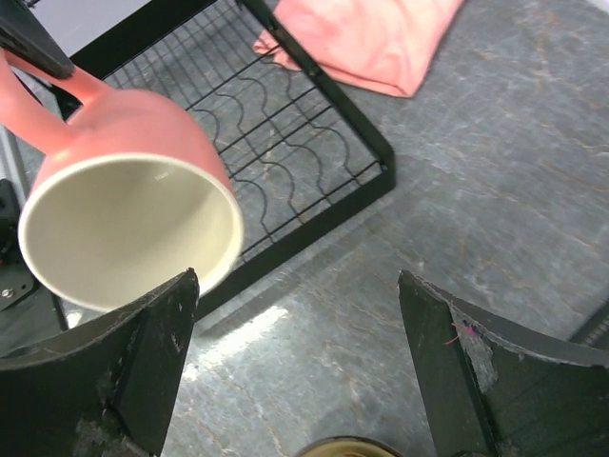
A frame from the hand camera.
quick check: the pink cloth located at (375, 45) left or right of the tool tip
=> right
Would a 80cm advance of the TCP along its approach vector fall short of the pink cloth located at (375, 45)?
=> no
